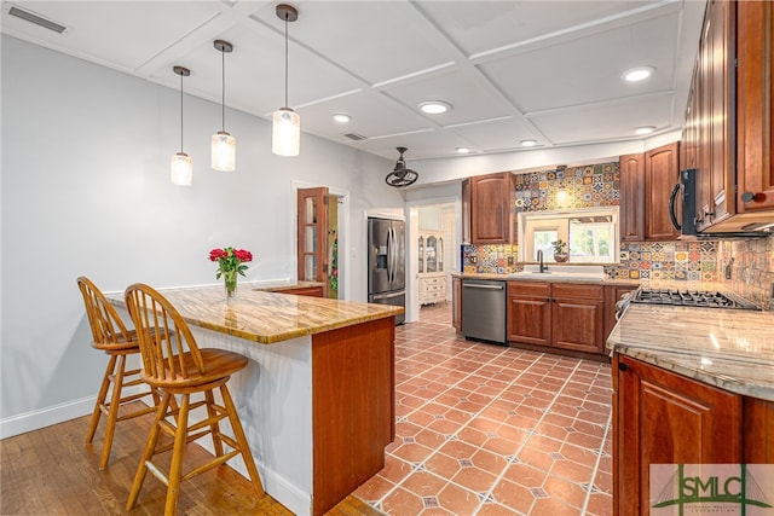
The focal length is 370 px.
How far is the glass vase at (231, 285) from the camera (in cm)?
269.3
